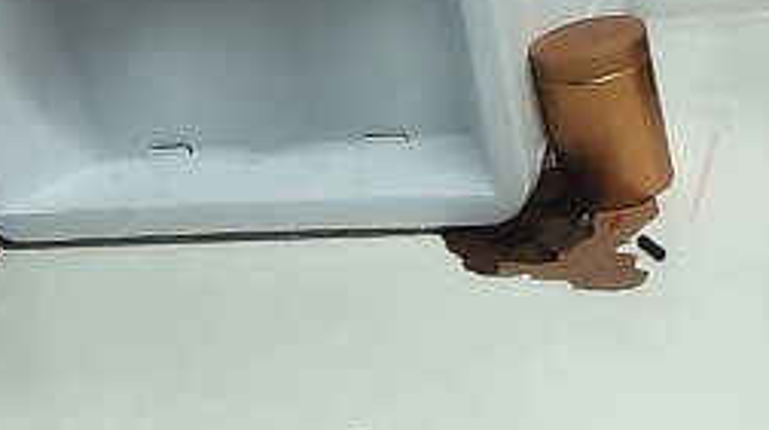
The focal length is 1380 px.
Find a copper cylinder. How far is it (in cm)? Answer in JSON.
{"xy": [596, 62], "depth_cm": 53.4}
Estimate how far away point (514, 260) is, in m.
0.53
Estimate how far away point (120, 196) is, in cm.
60.7
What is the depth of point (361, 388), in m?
0.47
